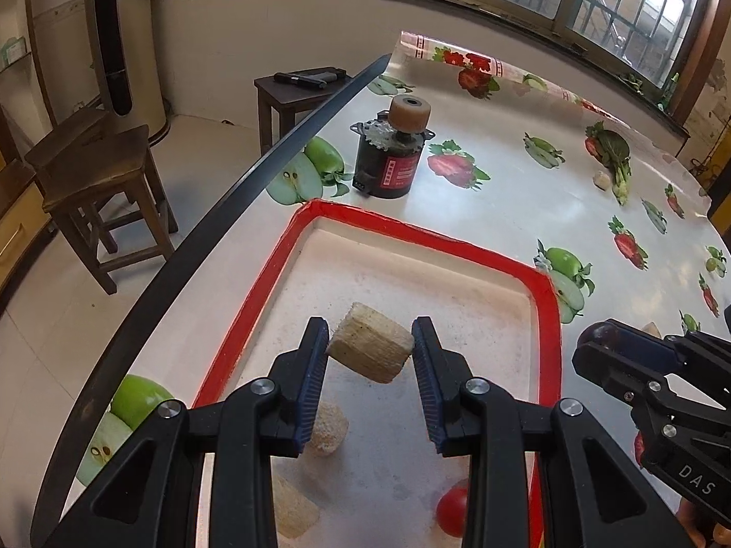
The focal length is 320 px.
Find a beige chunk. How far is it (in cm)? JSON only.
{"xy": [371, 344], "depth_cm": 10.6}
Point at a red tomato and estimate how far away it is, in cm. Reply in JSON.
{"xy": [451, 510], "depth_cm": 12.0}
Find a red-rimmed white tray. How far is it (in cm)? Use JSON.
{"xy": [492, 307], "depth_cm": 23.3}
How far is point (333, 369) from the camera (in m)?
0.186
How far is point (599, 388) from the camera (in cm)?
19.7
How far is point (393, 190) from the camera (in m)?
0.289
